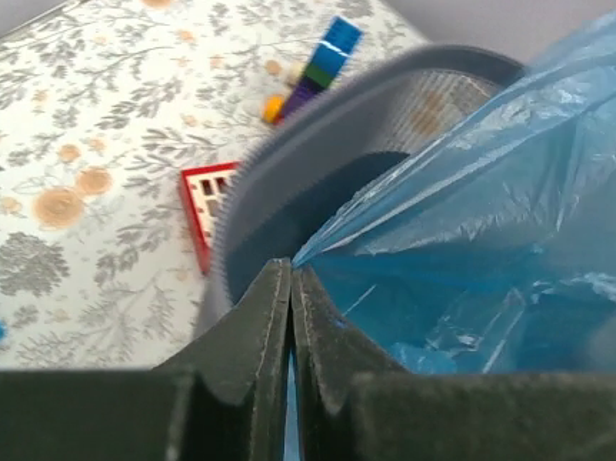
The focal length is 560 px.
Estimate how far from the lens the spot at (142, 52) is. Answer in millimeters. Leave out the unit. 604
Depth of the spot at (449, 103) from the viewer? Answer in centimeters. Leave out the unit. 34.5
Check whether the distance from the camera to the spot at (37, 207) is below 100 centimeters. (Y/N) Y.
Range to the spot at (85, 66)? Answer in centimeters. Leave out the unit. 57.5
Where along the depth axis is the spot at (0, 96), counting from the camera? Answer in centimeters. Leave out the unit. 53.2
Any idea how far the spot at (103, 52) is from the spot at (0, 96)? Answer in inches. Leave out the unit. 4.5
